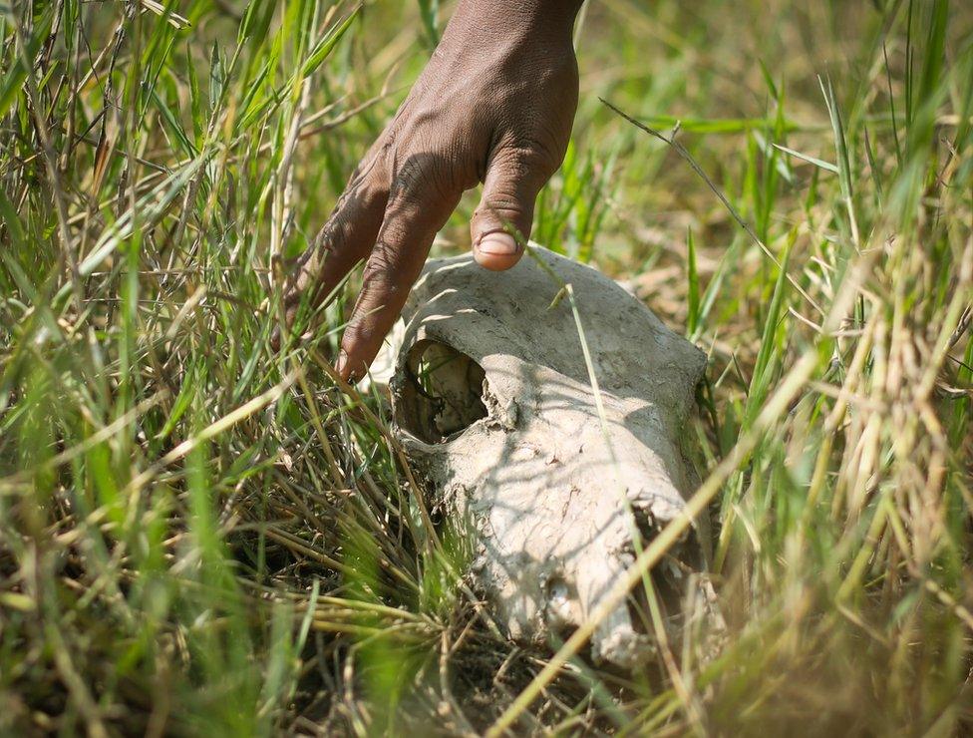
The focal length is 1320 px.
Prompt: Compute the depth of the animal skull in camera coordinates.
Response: 592 mm

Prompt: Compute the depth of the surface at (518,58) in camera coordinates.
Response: 640 mm

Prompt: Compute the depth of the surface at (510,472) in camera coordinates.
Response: 587 mm

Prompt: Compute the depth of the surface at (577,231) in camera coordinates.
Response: 820 mm

